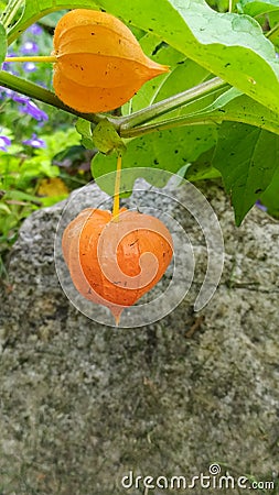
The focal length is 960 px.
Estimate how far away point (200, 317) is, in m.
0.568
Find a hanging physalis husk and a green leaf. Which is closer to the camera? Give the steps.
Hanging physalis husk: at (116, 255), depth ≈ 38.8 cm
Green leaf: at (158, 153), depth ≈ 51.0 cm
Compare the depths: 38.8 < 51.0
Closer to the camera: hanging physalis husk
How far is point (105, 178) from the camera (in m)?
0.465
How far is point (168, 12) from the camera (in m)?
0.334
